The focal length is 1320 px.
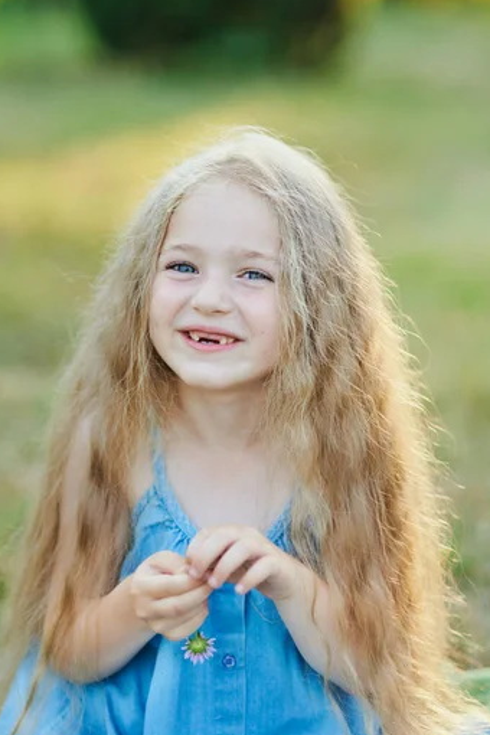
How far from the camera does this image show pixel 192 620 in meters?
1.94

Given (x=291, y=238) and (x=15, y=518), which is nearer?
(x=291, y=238)

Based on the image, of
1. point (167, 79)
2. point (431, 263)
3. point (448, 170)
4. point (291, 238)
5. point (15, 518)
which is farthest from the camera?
point (167, 79)

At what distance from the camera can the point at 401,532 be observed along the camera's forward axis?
2259 millimetres

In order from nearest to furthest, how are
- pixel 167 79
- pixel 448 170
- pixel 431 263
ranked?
pixel 431 263 < pixel 448 170 < pixel 167 79

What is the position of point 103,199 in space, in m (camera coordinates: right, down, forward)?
(-0.86, -1.02, 8.03)

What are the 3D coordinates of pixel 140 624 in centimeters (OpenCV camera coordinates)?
(-16, 40, 205)

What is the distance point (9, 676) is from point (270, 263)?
0.89m

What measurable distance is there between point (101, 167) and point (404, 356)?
266 inches

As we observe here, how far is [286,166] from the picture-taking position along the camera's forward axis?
212cm

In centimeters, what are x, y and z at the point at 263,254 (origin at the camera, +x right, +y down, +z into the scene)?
(3, -17, 204)

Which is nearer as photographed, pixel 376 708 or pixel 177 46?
pixel 376 708

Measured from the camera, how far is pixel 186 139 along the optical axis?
955 centimetres

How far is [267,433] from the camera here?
2.18 meters

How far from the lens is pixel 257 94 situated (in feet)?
37.7

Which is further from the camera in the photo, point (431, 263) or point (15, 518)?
point (431, 263)

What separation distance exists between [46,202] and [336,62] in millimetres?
5849

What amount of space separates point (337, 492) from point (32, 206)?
19.2 ft

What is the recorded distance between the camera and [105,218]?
7.52 meters

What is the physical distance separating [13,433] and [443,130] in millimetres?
7242

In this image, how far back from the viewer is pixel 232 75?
1254 cm

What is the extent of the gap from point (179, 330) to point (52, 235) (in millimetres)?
5095

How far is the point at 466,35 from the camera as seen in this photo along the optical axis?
618 inches
